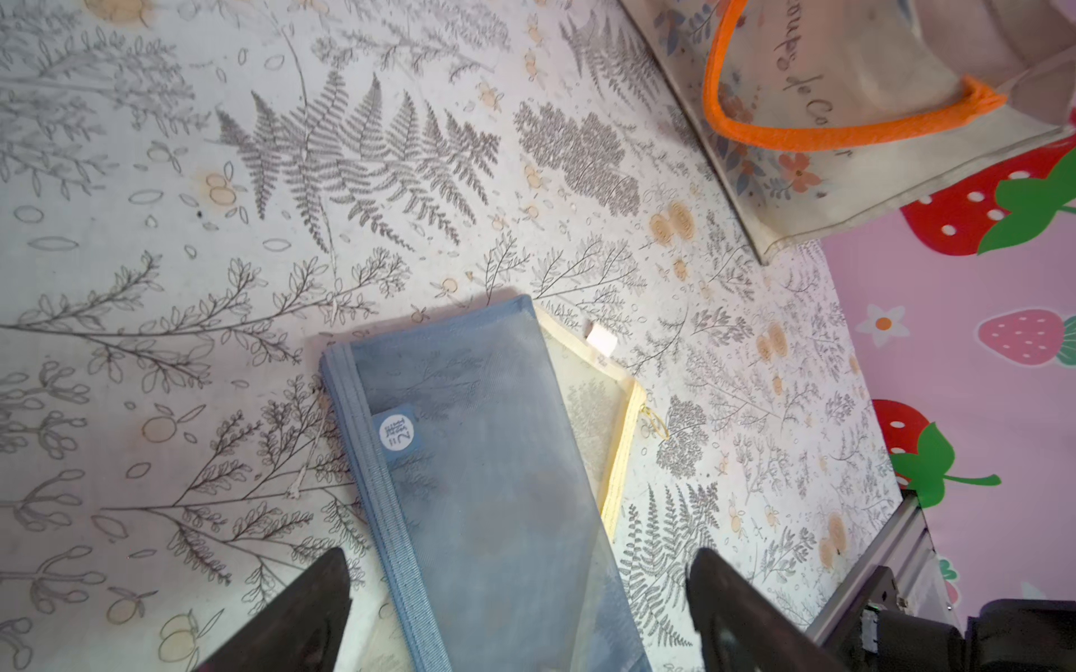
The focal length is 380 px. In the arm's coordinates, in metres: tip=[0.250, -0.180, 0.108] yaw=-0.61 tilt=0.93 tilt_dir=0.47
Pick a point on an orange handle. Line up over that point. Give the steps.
Orange handle: at (954, 117)
Spot straight below the gripper: (414, 527)
Gap right in the image ≈ 0.274 m
Gap up in the image ≈ 0.224 m
Image right, in the arm's axes = (cos(yaw), sin(yaw)) = (cos(-0.61), sin(-0.61)) = (0.820, -0.573)
Image up, in the arm's axes = (-sin(yaw), cos(yaw)) = (0.573, 0.820)
Move = gap right × image right + gap up × image up = 0.274 × (0.820, -0.573) + 0.224 × (0.573, 0.820) = (0.353, 0.027) m
New position = tip + move = (0.250, -0.180) + (0.353, 0.027) = (0.603, -0.153) m
Distance to move = √(0.353² + 0.027²) = 0.354 m
Already lined up (within 0.02 m)? 0.354 ≥ 0.02, so no
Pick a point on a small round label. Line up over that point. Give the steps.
Small round label: at (398, 430)
Spot straight below the gripper: (414, 527)
Gap right in the image ≈ -0.012 m
Gap up in the image ≈ 0.040 m
Image right, in the arm's axes = (cos(yaw), sin(yaw)) = (cos(-0.61), sin(-0.61)) = (0.820, -0.573)
Image up, in the arm's axes = (-sin(yaw), cos(yaw)) = (0.573, 0.820)
Move = gap right × image right + gap up × image up = -0.012 × (0.820, -0.573) + 0.040 × (0.573, 0.820) = (0.013, 0.040) m
New position = tip + move = (0.250, -0.180) + (0.013, 0.040) = (0.263, -0.140) m
Distance to move = √(0.013² + 0.040²) = 0.042 m
Already lined up (within 0.02 m)? 0.042 ≥ 0.02, so no
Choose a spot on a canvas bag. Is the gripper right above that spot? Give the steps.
Canvas bag: at (824, 68)
Spot straight below the gripper: (414, 527)
Gap right in the image ≈ 0.244 m
Gap up in the image ≈ 0.292 m
Image right, in the arm's axes = (cos(yaw), sin(yaw)) = (cos(-0.61), sin(-0.61)) = (0.820, -0.573)
Image up, in the arm's axes = (-sin(yaw), cos(yaw)) = (0.573, 0.820)
Move = gap right × image right + gap up × image up = 0.244 × (0.820, -0.573) + 0.292 × (0.573, 0.820) = (0.367, 0.100) m
New position = tip + move = (0.250, -0.180) + (0.367, 0.100) = (0.617, -0.080) m
Distance to move = √(0.367² + 0.100²) = 0.380 m
Lined up (within 0.02 m)? 0.380 ≥ 0.02, so no
